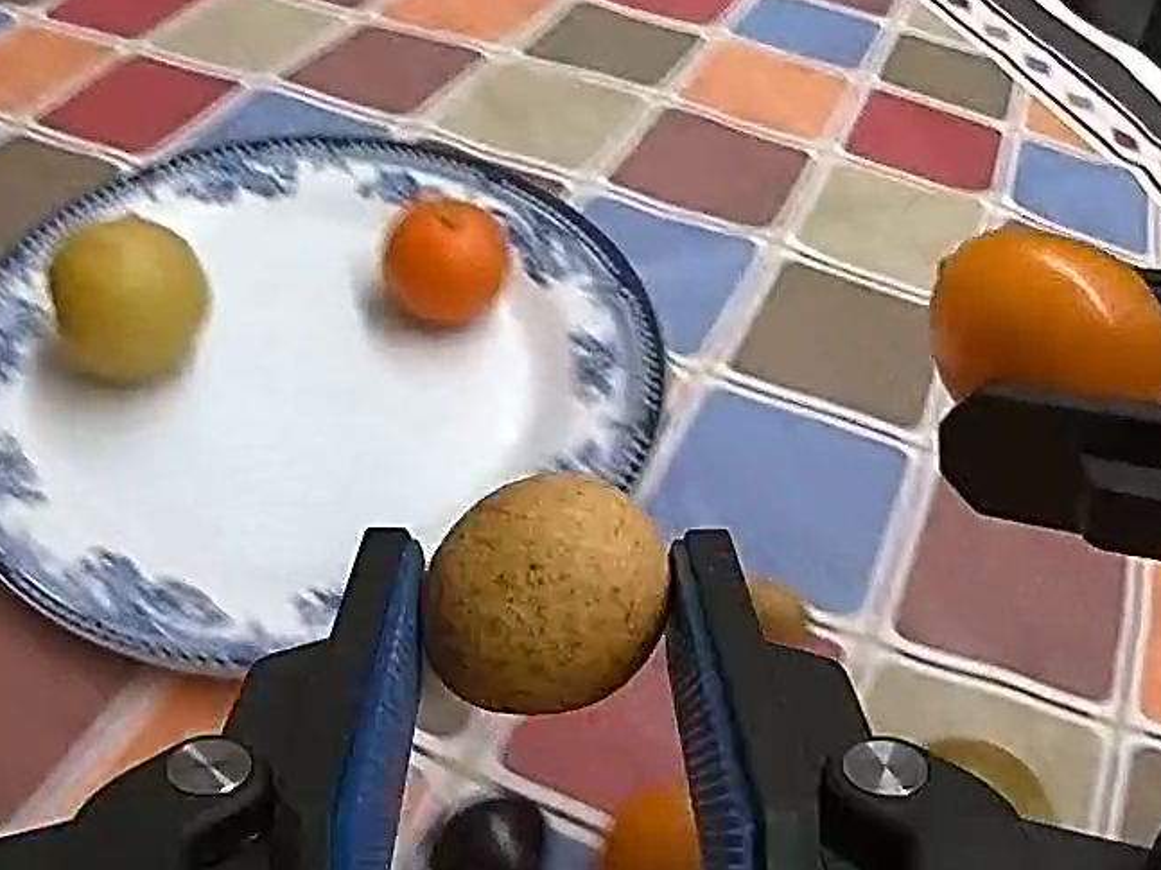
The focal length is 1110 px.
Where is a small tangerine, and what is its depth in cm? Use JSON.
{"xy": [444, 261], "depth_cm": 32.8}
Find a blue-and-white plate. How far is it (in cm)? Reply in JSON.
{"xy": [270, 519], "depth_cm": 28.0}
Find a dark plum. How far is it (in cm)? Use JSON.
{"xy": [483, 854], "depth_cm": 19.7}
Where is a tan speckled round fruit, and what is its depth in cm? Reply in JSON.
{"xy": [546, 591], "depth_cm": 10.4}
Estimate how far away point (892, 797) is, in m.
0.072
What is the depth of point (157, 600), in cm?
24.8
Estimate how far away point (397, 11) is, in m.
0.517
